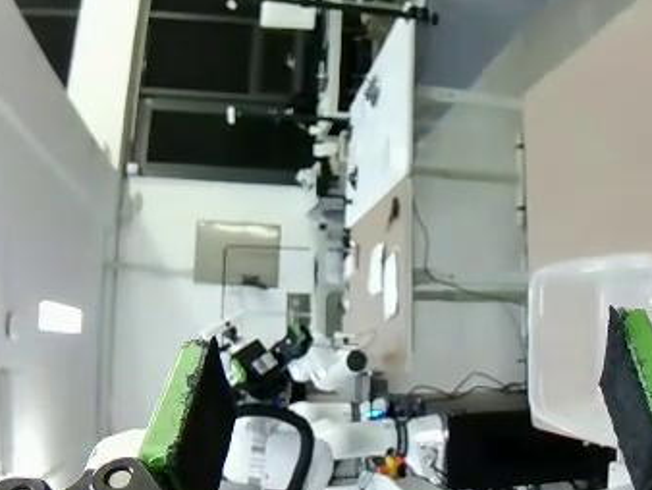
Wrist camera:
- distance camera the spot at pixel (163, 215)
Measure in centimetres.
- 586.1cm
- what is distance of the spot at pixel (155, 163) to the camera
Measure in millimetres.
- 5847mm
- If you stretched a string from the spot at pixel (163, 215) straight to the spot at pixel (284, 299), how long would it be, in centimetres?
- 125.0cm
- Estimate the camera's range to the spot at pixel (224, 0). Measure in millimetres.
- 5649mm
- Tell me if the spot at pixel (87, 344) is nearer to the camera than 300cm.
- Nope
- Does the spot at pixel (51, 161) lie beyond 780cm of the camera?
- Nope
